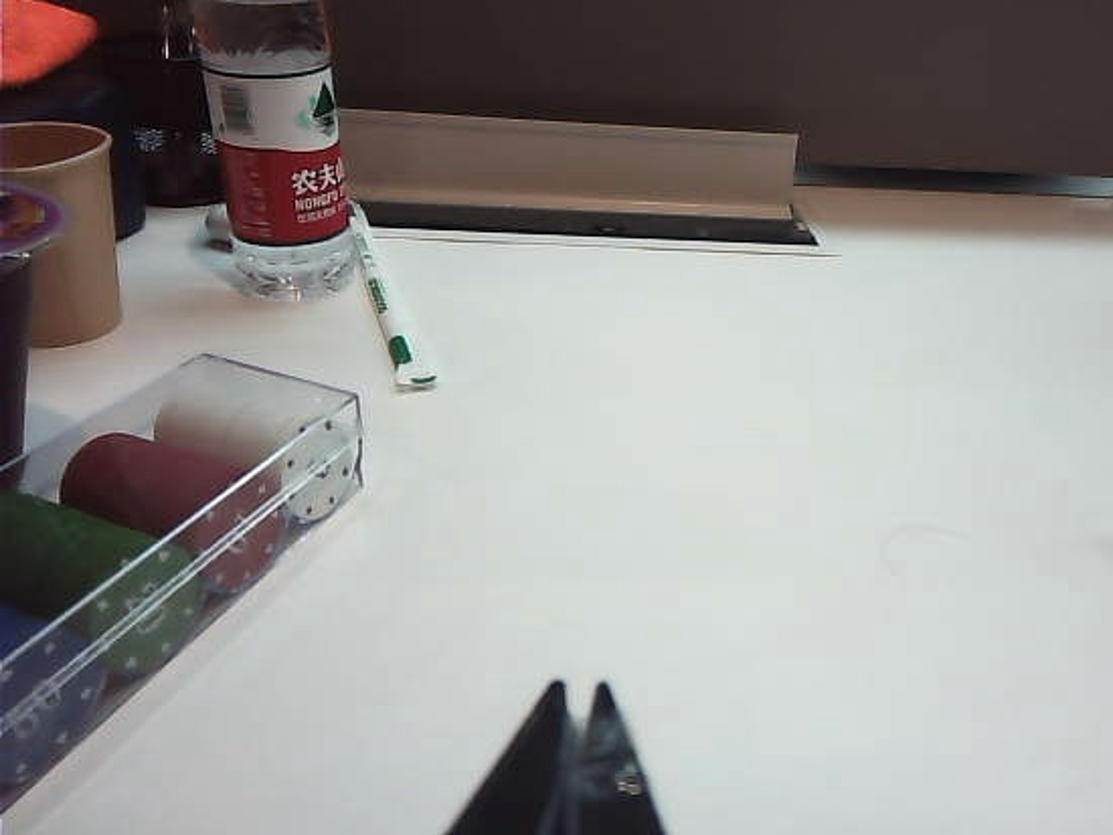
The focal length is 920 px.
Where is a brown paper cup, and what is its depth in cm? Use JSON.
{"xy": [77, 263], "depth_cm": 44.0}
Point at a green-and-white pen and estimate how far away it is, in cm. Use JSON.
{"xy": [415, 375], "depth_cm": 44.5}
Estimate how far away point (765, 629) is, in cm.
32.0
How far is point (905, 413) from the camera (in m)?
0.457
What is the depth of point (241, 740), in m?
0.267
